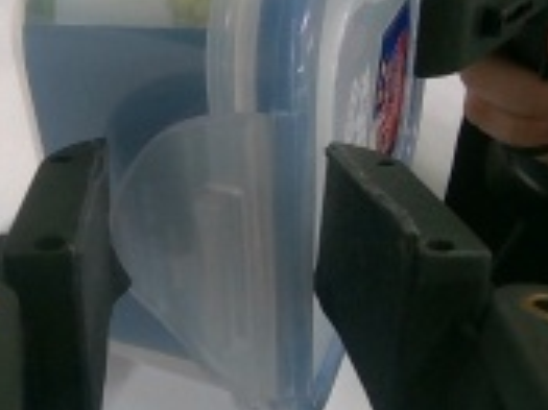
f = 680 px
(1) For this image, determine the depth of pixel (214,61). Round it. Reply in plain English.
Solution: That's 0.11 metres.
(2) For this image, determine the depth of pixel (255,61). Round it. Reply in plain English.
Solution: That's 0.10 metres.
(3) For this image, determine the depth of pixel (511,89). Round it. Reply in plain English.
Solution: That's 0.27 metres.
(4) For this image, determine the depth of pixel (164,395). Round it. Reply in plain English.
Solution: That's 0.17 metres.
